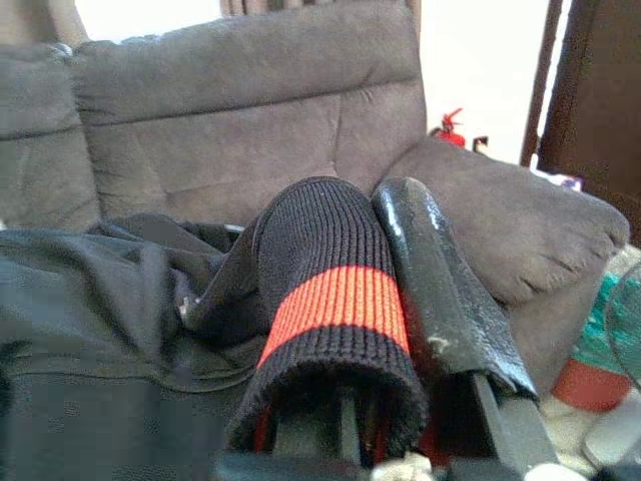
How much distance separates the camera from point (293, 225)?
About 0.083m.
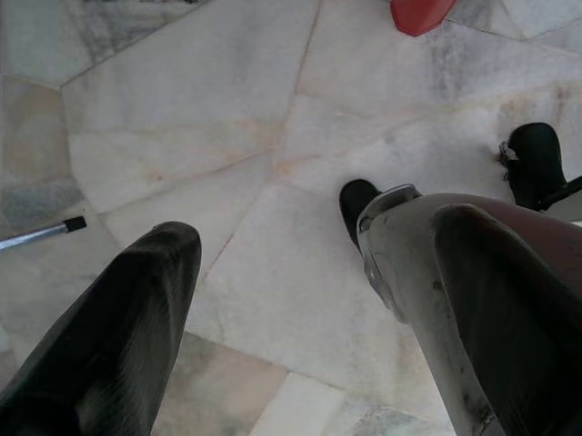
How much distance separates the camera from the pale marble floor at (236, 117)?
About 0.598m.
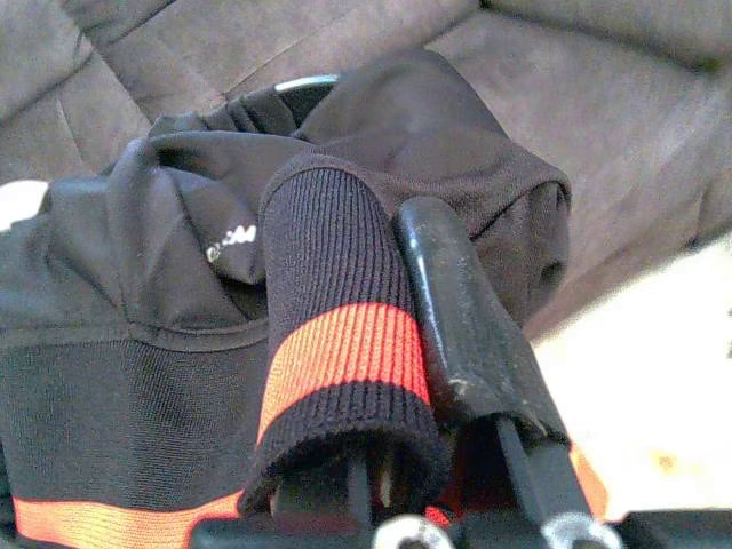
How much distance separates the camera from the ribbed black cuff at (337, 344)?
About 0.059m.
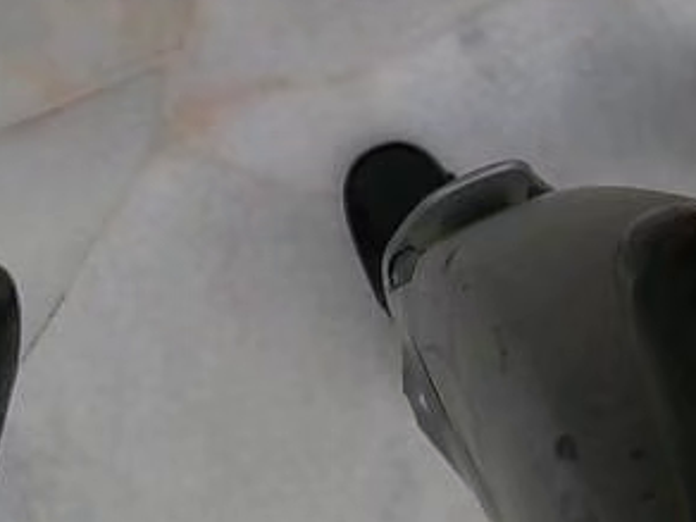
How much distance separates the camera from point (632, 313)?
About 0.102m.
